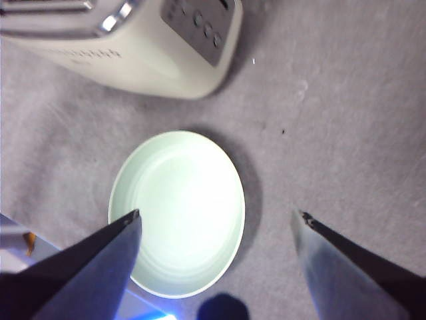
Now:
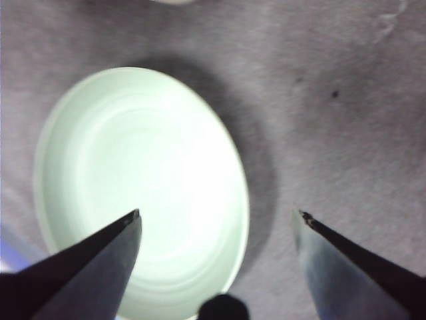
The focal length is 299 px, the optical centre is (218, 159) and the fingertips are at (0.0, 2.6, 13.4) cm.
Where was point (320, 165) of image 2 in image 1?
[282, 169]
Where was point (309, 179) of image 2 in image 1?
[278, 179]
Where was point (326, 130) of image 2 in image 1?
[282, 150]
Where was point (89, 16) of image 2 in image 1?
[144, 112]
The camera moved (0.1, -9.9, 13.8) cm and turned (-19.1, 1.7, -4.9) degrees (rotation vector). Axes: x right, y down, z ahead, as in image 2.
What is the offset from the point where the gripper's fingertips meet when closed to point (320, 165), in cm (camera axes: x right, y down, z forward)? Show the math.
Same point in image 1: (282, 169)
Lens distortion: small
Without the rotation = (282, 169) rotated by (19.1, -1.7, 4.9) degrees = (279, 72)
Disparity in y = 72 − 165 = -93 px
Pixels from centre = 72 − 159 = -87 px
Depth = (focal length × move down − pixels from centre × move ahead) ÷ disparity = (299 × (-9.9) − (-87) × 13.8) ÷ (-93) = (-2960.1 − (-1200.6)) ÷ (-93) = -1759.5 ÷ (-93) = 18.9 cm
Right of the camera = (x − centre x) × depth ÷ focal length = (320 − 218) × 18.9 ÷ 299 = 6.4 cm
Down from the camera = (y − centre y) × depth ÷ focal length = (165 − 159) × 18.9 ÷ 299 = 0.4 cm
From the fingertips = (right, down, depth) − fingertips = (6.4, 0.4, 18.9) − (0.0, 2.6, 13.4) = (6.4, -2.2, 5.5) cm
Between the fingers? no
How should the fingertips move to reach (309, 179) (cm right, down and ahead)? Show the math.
Same point in image 1: (278, 179)
Lens distortion: small
Without the rotation = (278, 179) rotated by (19.1, -1.7, 4.9) degrees = (273, 83)
Disparity in y = 83 − 179 = -96 px
Pixels from centre = 83 − 159 = -76 px
Depth = (focal length × move down − pixels from centre × move ahead) ÷ disparity = (299 × (-9.9) − (-76) × 13.8) ÷ (-96) = (-2960.1 − (-1048.8)) ÷ (-96) = -1911.3 ÷ (-96) = 19.9 cm
Right of the camera = (x − centre x) × depth ÷ focal length = (309 − 218) × 19.9 ÷ 299 = 6.1 cm
Down from the camera = (y − centre y) × depth ÷ focal length = (179 − 159) × 19.9 ÷ 299 = 1.3 cm
From the fingertips = (right, down, depth) − fingertips = (6.1, 1.3, 19.9) − (0.0, 2.6, 13.4) = (6.1, -1.3, 6.5) cm
Between the fingers? no
